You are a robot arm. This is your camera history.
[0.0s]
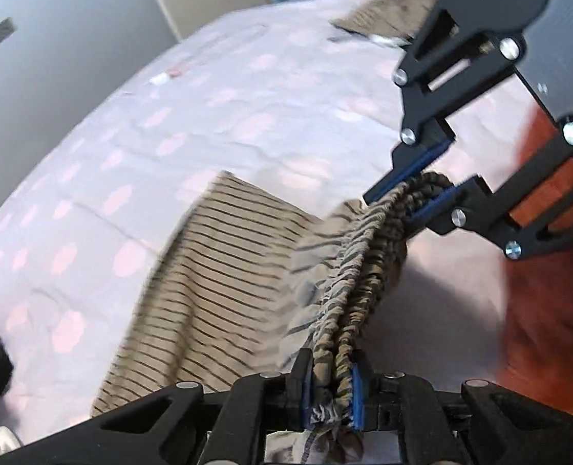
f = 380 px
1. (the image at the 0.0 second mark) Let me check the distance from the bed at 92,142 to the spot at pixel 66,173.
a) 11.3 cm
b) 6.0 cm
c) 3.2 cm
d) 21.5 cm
a
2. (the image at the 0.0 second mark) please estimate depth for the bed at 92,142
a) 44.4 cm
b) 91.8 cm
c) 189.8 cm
b
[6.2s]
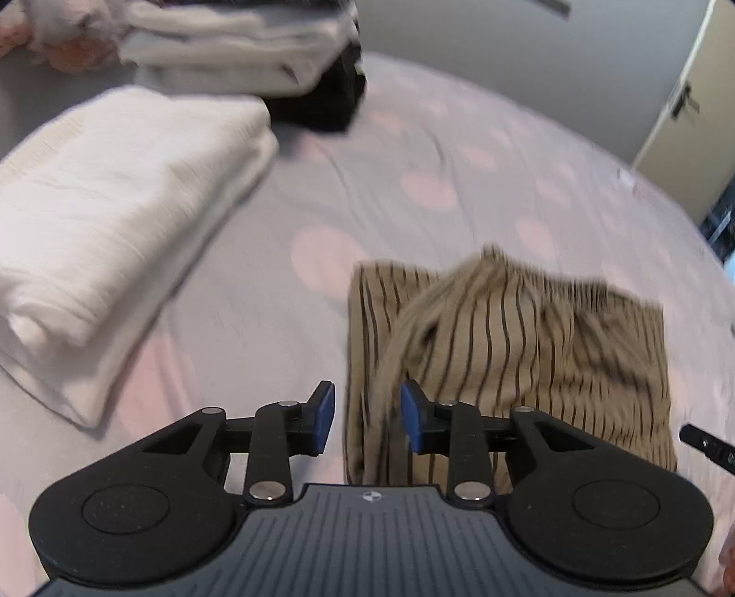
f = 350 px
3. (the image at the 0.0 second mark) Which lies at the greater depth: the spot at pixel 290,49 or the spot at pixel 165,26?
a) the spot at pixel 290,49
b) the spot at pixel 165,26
b
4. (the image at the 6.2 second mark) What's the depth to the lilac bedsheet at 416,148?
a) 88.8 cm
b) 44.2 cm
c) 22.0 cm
b
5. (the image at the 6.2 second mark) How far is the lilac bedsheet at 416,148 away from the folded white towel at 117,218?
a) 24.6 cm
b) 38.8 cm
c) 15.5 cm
b
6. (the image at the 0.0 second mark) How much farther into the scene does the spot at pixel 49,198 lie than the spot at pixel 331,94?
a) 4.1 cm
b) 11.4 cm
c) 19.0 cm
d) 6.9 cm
c
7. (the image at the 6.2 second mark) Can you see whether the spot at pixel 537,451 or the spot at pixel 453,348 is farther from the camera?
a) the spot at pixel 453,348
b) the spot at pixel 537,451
a
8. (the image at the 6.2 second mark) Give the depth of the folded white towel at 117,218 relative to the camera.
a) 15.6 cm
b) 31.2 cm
a
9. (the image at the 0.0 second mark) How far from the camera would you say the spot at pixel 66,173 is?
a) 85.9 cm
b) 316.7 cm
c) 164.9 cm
a
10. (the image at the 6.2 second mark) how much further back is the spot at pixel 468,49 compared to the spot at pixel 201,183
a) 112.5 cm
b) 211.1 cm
a
